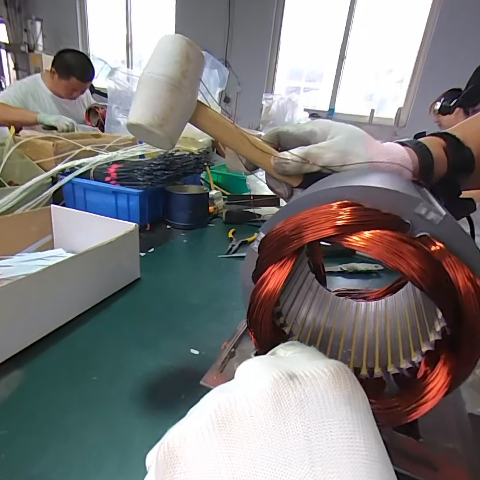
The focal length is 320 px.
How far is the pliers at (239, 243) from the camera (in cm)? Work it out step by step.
Edges: (227, 234), (257, 234)
Actual size across the line of sight ≈ 5.8 cm
Size in pixels = 257 - 227 = 30 px
Depth = focal length · actual size / size in pixels = 320 · 5.8 / 30 = 61.9 cm
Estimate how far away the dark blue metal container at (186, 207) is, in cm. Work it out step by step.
Edges: (186, 184), (186, 230)
Actual size across the line of sight ≈ 9.9 cm
Size in pixels = 230 - 184 = 46 px
Depth = focal length · actual size / size in pixels = 320 · 9.9 / 46 = 68.9 cm
